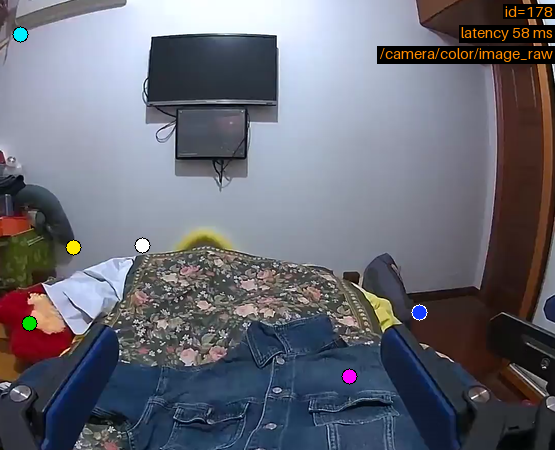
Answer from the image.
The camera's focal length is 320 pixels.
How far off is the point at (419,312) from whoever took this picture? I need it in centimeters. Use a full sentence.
Seen from the camera, the point at (419,312) lies at a depth of 197.9 centimetres.
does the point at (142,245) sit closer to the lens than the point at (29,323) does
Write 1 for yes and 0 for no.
0
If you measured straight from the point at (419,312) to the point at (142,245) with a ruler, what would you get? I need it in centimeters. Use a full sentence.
The actual distance between the point at (419,312) and the point at (142,245) is close to 188.3 centimetres.
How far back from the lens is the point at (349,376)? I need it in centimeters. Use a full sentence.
Looking through the camera, the point at (349,376) is about 51.3 centimetres away.
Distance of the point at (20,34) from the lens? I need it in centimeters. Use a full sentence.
Along the camera's viewing axis, the point at (20,34) is 134.0 centimetres out.
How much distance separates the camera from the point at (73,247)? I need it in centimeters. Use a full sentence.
Along the camera's viewing axis, the point at (73,247) is 168.1 centimetres out.
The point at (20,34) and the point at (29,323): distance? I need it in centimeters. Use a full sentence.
A string stretched from the point at (20,34) to the point at (29,323) would measure 215.1 centimetres.
